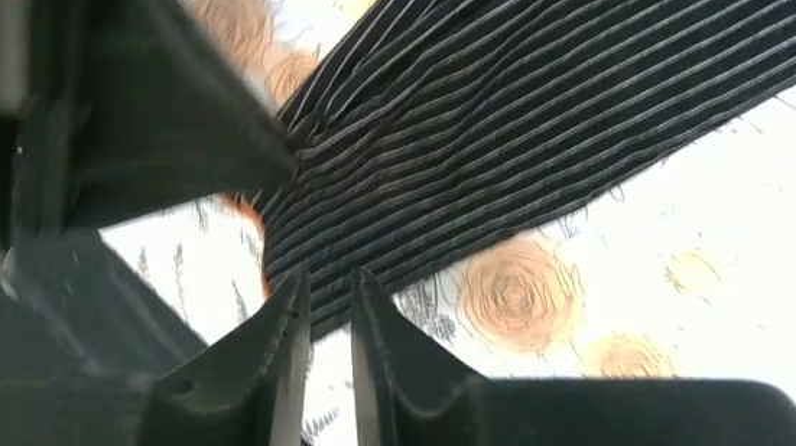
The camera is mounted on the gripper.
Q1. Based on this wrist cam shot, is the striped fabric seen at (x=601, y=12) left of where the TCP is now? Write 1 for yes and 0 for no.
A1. 0

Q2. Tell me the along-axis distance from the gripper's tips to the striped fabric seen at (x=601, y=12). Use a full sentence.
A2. Depth-wise, along the approach, the striped fabric seen at (x=601, y=12) lies in front of the fingers by 7.0 cm.

